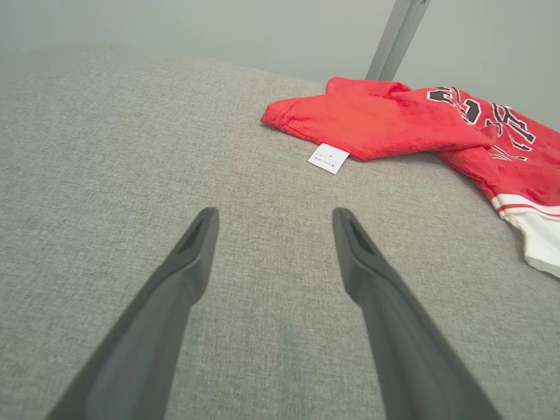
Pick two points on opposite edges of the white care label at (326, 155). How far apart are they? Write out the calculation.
Actual size ≈ 2.6 cm
Edges: (315, 150), (342, 164)
Apparent size = √((342 - 315)² + (164 - 150)²) = 30 px
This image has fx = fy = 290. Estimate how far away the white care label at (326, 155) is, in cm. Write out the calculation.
Distance = focal length × actual size / apparent size = 290 × 2.6 / 30 = 25.1 cm
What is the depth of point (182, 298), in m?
0.075
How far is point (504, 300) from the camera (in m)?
0.177
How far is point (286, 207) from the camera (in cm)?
19.9
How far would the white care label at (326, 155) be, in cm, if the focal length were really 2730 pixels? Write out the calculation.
Distance = focal length × actual size / apparent size = 2730 × 2.6 / 30 = 236.6 cm
